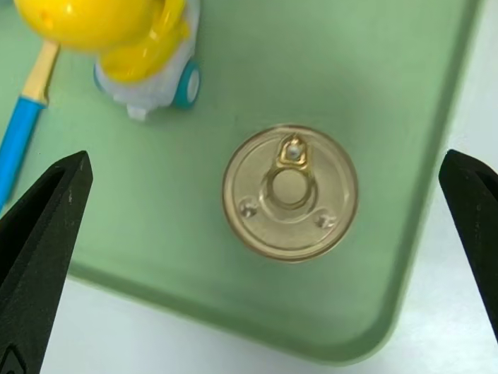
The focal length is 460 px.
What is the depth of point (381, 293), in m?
0.25
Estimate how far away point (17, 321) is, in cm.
8.1
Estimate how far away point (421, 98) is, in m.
0.24
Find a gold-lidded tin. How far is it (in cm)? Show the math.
Pixel: (292, 187)
Opposite edges: (227, 168), (353, 218)
Apparent span = √((353 − 227)² + (218 − 168)²) = 136 px
True span ≈ 6.6 cm
Distance = focal length × true span / apparent span = 460 × 6.6 / 136 = 22.3 cm
